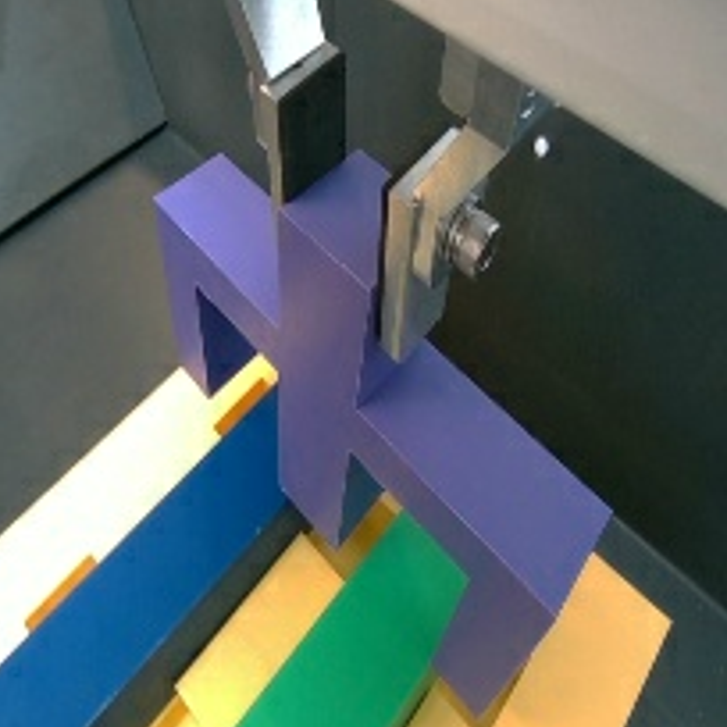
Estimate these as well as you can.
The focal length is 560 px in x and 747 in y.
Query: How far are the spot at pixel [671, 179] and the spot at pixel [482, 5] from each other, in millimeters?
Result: 209 mm
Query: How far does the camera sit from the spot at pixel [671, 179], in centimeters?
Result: 24.7 cm
